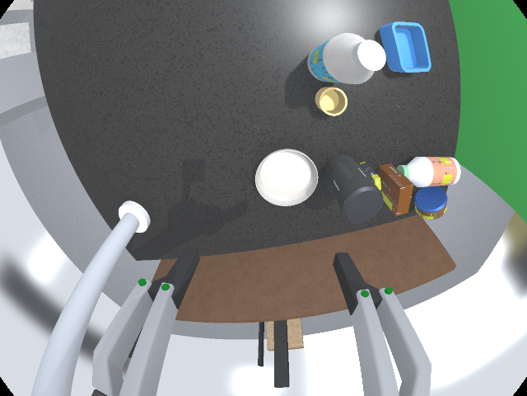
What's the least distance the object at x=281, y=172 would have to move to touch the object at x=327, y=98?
7.7 cm

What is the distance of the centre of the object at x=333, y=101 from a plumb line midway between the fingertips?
12.5 cm

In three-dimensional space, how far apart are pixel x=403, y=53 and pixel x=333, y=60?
21.1 cm

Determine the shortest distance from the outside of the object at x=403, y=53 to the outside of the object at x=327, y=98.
11.3 cm

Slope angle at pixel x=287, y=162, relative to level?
0 deg

